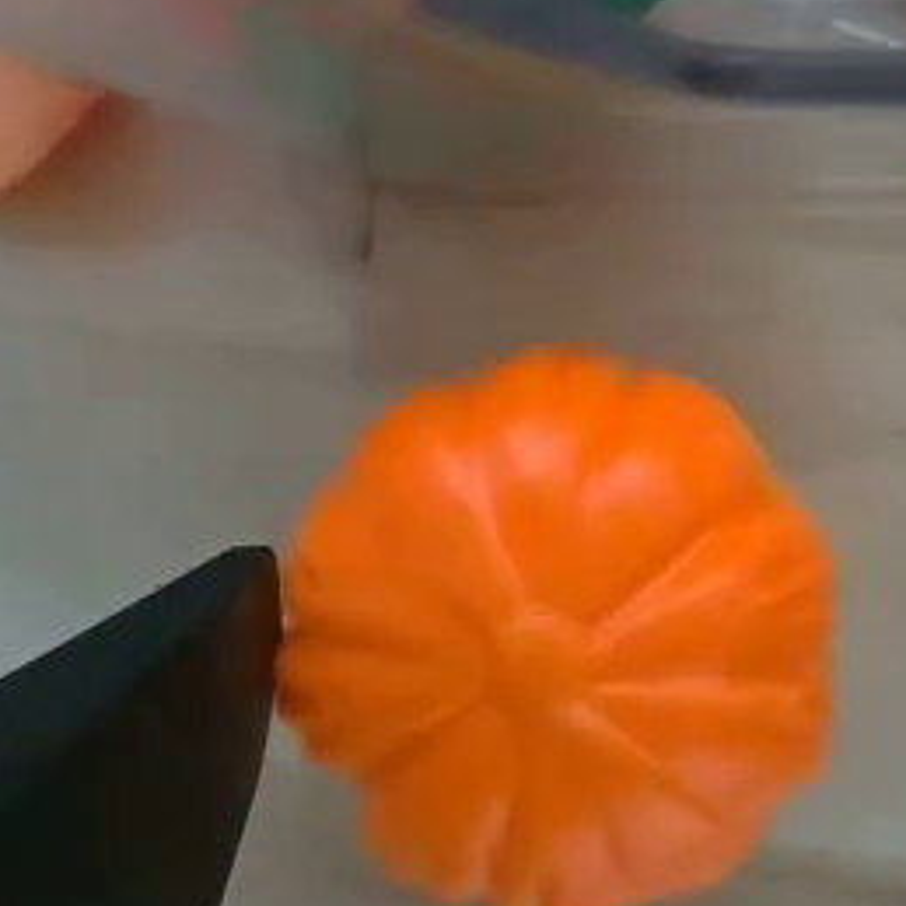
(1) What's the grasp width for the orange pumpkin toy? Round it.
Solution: Just about 5 cm.
